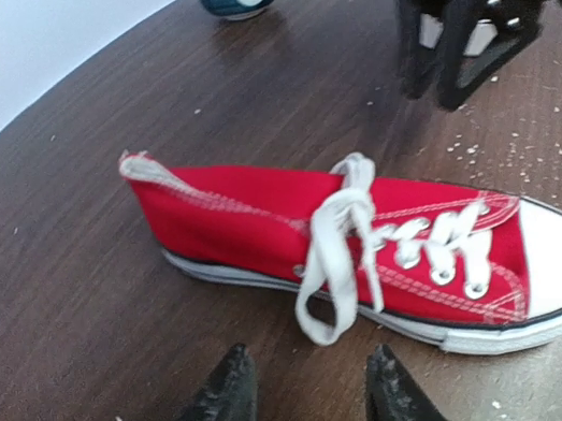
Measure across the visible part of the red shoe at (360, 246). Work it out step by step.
True span: about 8.3 cm
Edge pixels: (356, 316), (366, 158)
Span in pixels = sqrt((366 - 356)^2 + (316 - 158)^2) = 158 px
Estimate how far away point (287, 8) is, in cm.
44.9
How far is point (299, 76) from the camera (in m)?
0.327
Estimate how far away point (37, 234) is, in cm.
23.7
